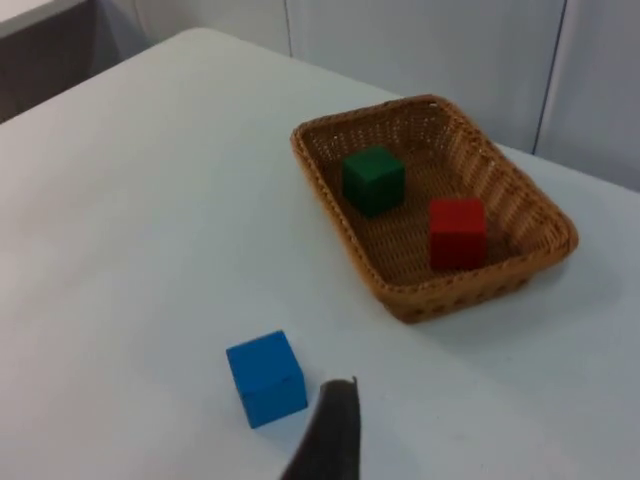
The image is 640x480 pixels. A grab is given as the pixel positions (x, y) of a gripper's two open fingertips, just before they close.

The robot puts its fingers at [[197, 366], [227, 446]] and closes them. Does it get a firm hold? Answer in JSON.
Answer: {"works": false, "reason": "misses"}

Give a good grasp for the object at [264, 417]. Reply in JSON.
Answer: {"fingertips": [[225, 399], [308, 368]]}

